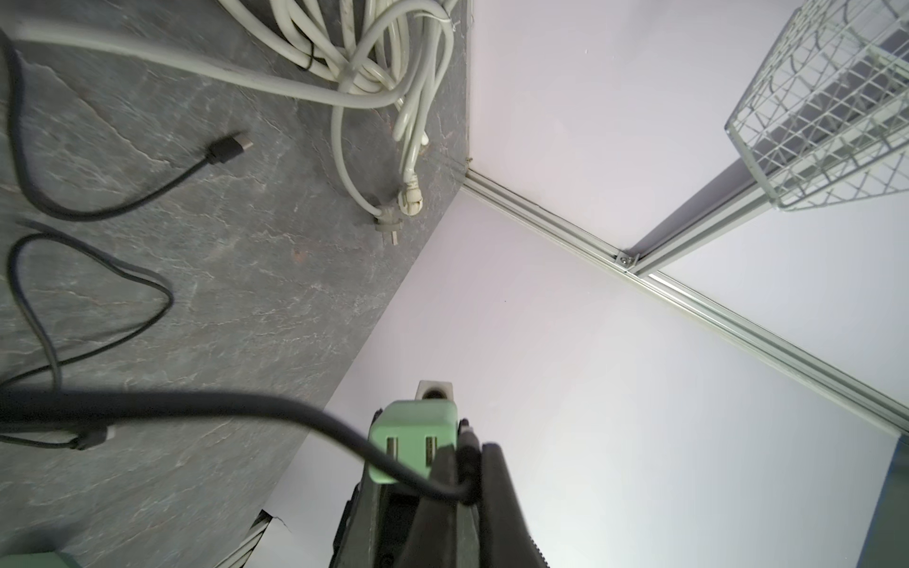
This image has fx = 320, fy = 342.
The approach depth from the fingertips to the mint-green cube-shaped wall adapter near column 413, row 437 is about one inch.
To center on the mint-green cube-shaped wall adapter near column 413, row 437, the arm must translate left.
